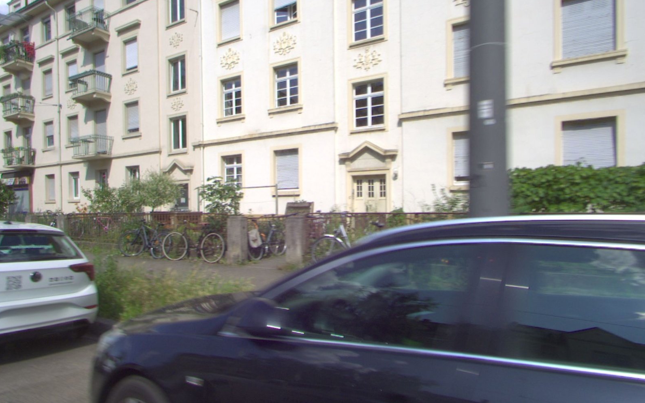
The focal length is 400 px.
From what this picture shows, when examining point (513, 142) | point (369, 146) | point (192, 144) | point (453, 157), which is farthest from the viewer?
point (192, 144)

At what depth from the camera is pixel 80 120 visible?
22829mm

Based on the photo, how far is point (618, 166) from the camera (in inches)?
423

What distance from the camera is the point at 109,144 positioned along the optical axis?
21.4m

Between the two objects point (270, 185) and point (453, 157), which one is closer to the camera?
point (453, 157)

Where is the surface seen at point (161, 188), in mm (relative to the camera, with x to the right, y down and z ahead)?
(-5587, -447, 13570)

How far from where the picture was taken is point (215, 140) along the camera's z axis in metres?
17.4

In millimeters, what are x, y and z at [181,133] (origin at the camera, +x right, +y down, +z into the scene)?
(-6823, -3165, 19003)

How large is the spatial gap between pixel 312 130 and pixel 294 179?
1.97 metres

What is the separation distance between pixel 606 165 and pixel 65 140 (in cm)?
2675

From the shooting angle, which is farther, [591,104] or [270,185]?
[270,185]

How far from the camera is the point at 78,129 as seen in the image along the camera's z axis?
23341mm

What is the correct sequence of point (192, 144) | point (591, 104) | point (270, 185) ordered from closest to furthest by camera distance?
point (591, 104), point (270, 185), point (192, 144)

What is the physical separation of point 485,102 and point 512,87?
261mm

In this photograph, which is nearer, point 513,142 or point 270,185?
point 513,142

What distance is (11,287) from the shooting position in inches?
153

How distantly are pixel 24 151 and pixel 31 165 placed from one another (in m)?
2.32

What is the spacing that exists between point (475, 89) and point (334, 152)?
1130 centimetres

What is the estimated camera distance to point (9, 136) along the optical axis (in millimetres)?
27805

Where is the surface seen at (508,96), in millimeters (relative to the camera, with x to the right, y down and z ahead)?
(1509, -820, 3341)

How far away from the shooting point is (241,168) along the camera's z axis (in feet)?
57.9

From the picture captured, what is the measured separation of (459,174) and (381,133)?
2.91 m

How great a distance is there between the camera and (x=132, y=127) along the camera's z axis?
20745mm
